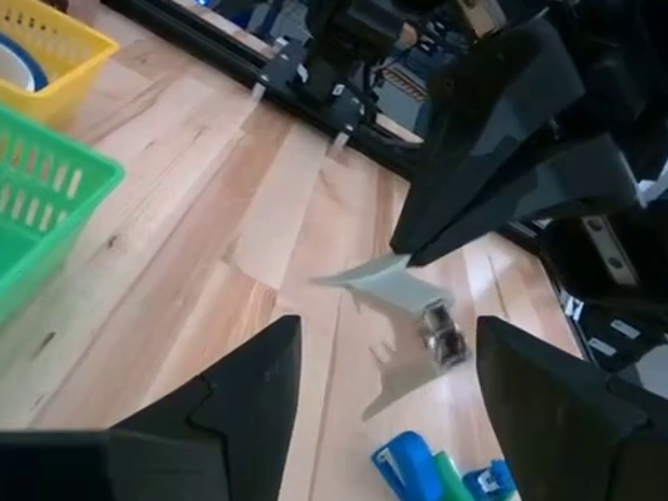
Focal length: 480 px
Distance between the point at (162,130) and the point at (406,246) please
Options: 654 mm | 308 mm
308 mm

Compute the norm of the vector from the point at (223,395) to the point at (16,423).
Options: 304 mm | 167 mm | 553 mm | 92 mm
167 mm

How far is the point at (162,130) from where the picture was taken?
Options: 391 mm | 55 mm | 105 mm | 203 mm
391 mm

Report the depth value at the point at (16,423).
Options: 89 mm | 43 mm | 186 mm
186 mm

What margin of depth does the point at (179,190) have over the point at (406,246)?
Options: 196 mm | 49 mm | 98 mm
196 mm

